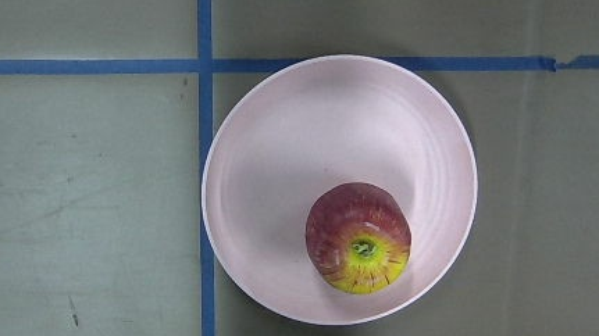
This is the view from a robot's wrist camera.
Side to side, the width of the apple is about 6.9 centimeters.
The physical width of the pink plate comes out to 19.9 centimeters.
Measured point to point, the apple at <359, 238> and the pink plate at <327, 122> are 9.5 centimeters apart.
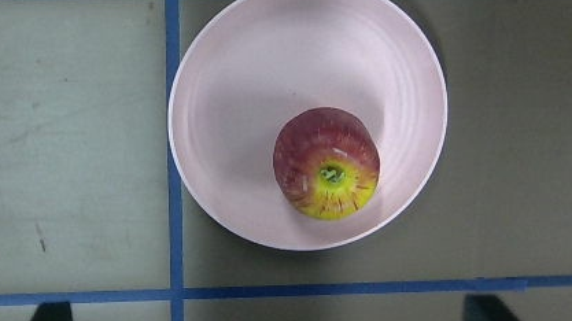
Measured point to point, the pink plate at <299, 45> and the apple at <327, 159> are 9.3 centimeters apart.
